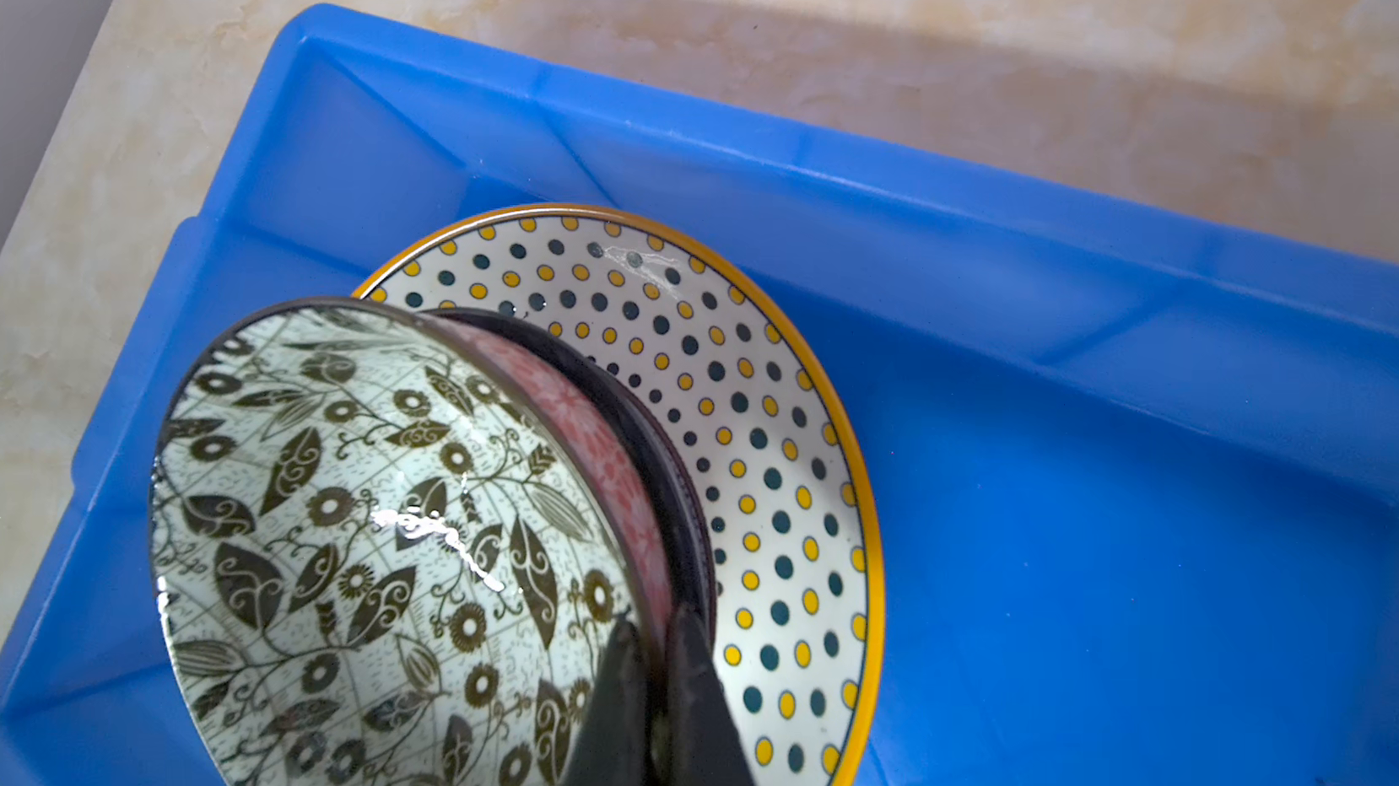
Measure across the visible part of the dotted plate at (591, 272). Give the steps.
True span ≈ 17.0 cm
Edges: (497, 211), (875, 697)
Apparent span = √((875 − 497)² + (697 − 211)²) = 616 px
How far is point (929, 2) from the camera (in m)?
0.224
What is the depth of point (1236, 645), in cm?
15.9
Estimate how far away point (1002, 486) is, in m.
0.183
